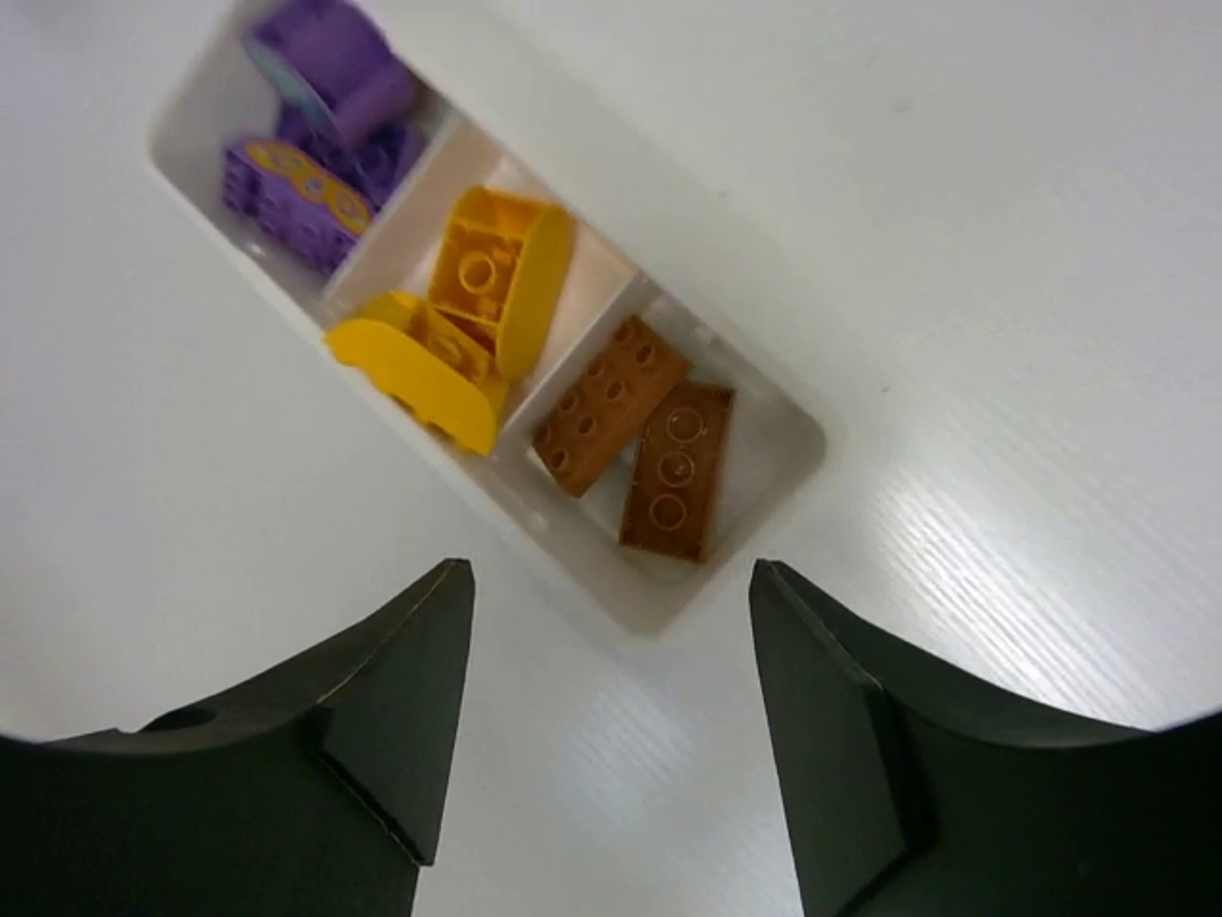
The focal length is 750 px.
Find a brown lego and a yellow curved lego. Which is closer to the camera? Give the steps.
Brown lego: pixel (638, 367), depth ≈ 26.0 cm
Yellow curved lego: pixel (413, 354), depth ≈ 23.3 cm
Depths: 23.3 < 26.0
Answer: yellow curved lego
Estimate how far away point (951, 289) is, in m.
0.261
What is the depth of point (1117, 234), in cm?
24.8
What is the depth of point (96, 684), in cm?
35.9
